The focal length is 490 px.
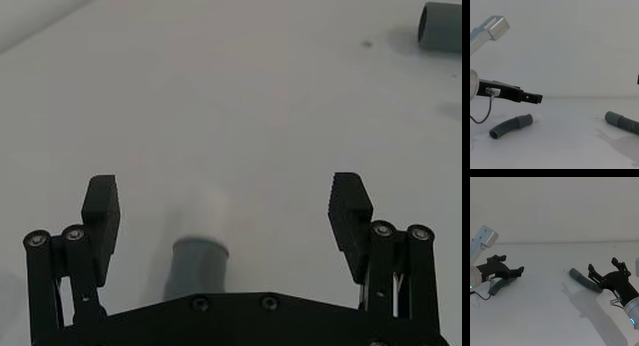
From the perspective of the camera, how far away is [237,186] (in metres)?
0.245

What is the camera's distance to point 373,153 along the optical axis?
0.270 meters

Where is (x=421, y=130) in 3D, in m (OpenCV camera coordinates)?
(0.108, -0.025, 0.284)

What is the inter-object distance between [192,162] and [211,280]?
6.3 centimetres

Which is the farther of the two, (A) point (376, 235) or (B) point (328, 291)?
(B) point (328, 291)

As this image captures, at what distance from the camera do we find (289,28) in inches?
12.49

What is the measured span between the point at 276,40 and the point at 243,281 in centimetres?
16.1

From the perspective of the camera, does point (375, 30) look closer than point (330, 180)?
No

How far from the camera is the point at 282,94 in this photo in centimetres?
28.3

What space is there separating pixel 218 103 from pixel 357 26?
122 millimetres

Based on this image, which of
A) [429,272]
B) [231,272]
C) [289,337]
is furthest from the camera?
[231,272]

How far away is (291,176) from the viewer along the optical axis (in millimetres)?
252

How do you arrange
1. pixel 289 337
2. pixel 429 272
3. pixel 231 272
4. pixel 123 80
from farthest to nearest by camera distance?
pixel 123 80, pixel 231 272, pixel 429 272, pixel 289 337

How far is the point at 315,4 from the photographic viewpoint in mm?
335

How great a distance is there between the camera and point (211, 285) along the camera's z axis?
0.695 feet

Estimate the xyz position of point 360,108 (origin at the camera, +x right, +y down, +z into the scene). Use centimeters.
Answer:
(7.5, -3.8, 28.8)

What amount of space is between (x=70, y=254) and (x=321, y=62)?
211 millimetres

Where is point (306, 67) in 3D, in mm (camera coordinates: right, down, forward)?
(46, -64, 298)

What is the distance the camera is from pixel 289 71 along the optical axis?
29.5 cm

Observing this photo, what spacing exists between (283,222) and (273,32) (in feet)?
0.450

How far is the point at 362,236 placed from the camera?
15.6cm

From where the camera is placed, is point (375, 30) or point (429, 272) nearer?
point (429, 272)

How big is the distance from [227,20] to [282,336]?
0.244m
